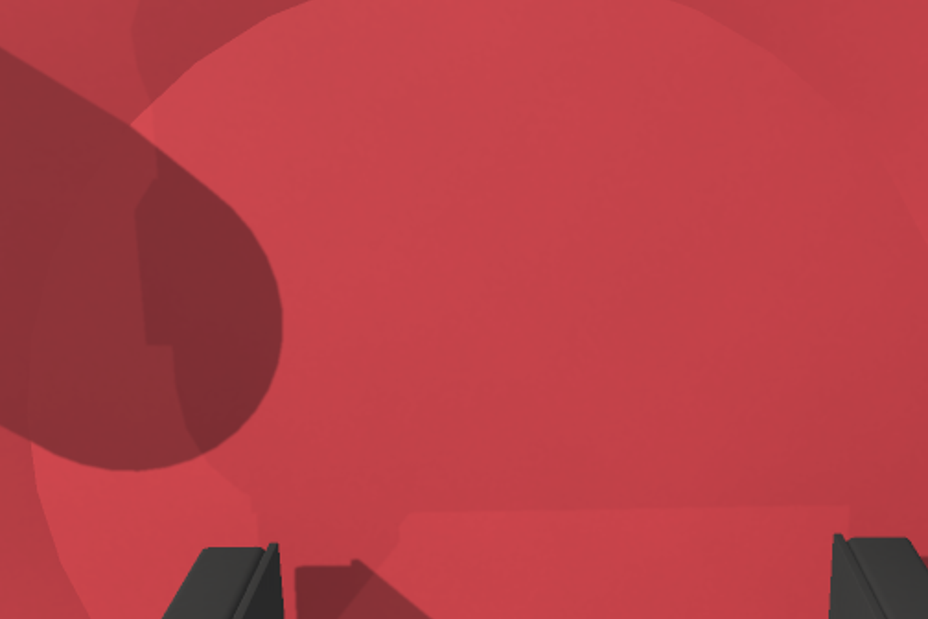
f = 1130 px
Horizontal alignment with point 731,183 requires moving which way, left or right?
Right.
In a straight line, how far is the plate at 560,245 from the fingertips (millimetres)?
About 39 millimetres.
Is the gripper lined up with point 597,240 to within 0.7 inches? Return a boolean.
False
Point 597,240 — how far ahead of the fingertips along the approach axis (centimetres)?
About 0.8 centimetres.
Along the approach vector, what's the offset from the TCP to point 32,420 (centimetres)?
About 0.8 centimetres.
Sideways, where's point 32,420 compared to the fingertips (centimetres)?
Left 5.5 centimetres.
